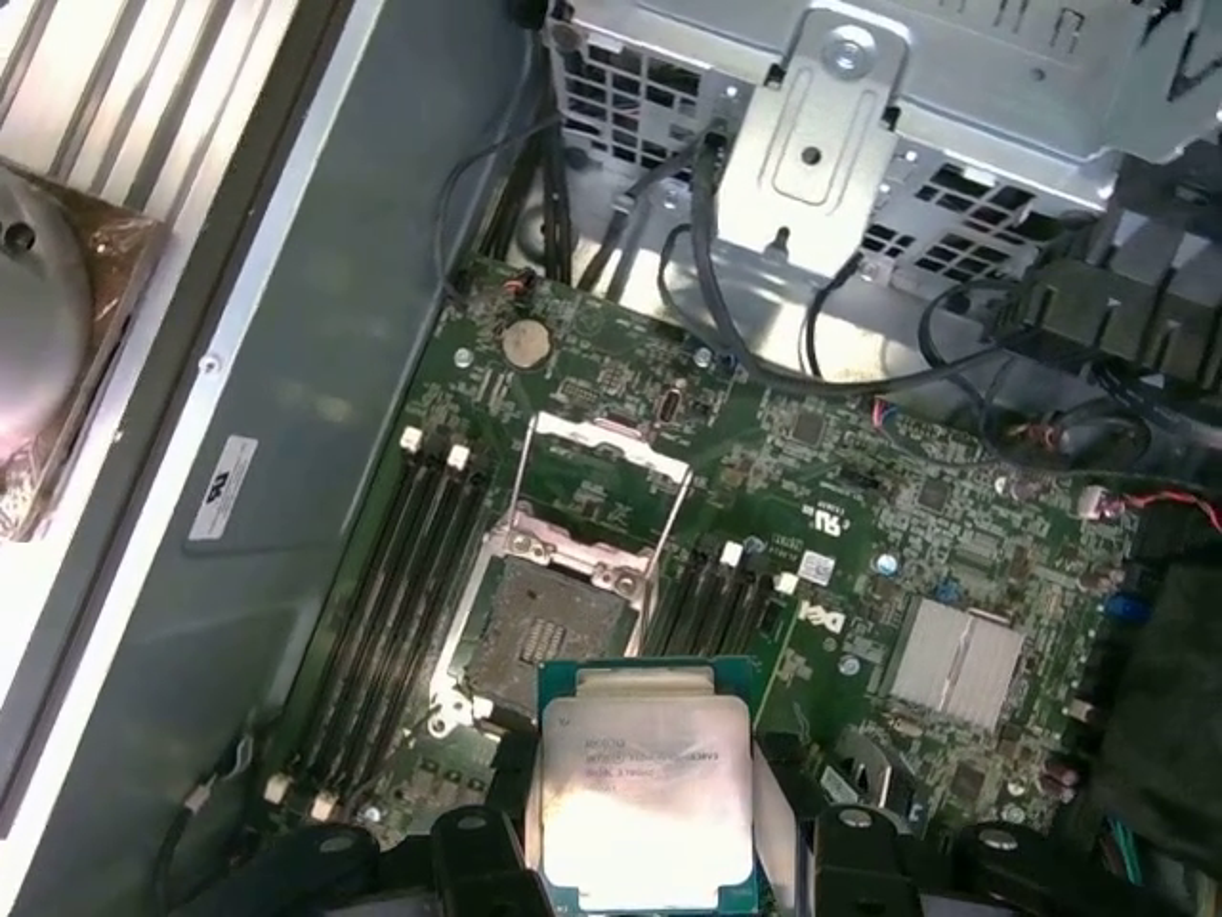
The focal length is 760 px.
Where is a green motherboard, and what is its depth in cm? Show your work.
Pixel: (884, 558)
Opposite edges: (359, 518), (1040, 773)
Apparent size = √((1040 - 359)² + (773 - 518)²) = 727 px
Actual size ≈ 29.9 cm
Depth = focal length · actual size / apparent size = 760 · 29.9 / 727 = 31.3 cm
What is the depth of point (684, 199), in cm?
33.4
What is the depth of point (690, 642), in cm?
30.5
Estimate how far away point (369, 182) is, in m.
0.214
